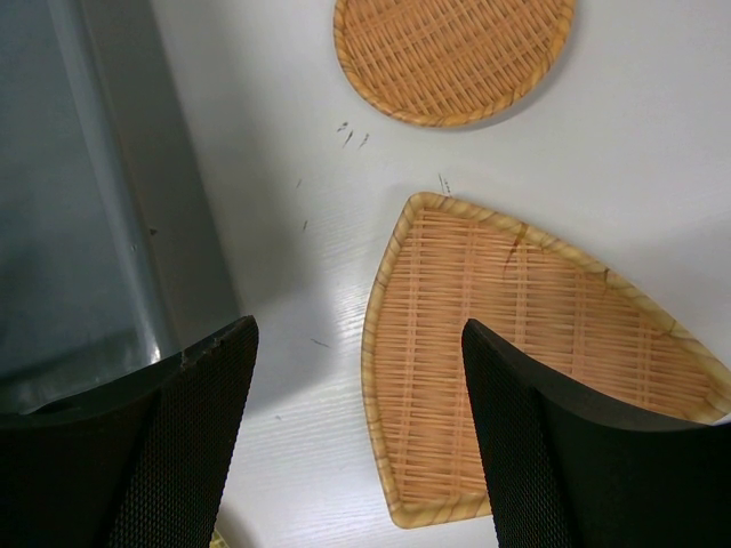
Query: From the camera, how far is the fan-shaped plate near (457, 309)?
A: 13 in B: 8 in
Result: A
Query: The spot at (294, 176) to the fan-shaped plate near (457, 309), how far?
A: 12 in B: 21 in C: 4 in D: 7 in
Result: D
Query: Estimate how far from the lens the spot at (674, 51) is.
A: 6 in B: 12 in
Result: B
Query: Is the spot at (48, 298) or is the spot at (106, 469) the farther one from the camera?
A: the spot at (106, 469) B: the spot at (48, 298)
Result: B
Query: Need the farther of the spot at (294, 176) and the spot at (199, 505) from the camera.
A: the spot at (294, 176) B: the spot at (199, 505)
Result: A
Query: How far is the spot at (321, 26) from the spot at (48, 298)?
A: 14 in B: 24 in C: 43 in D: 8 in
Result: A
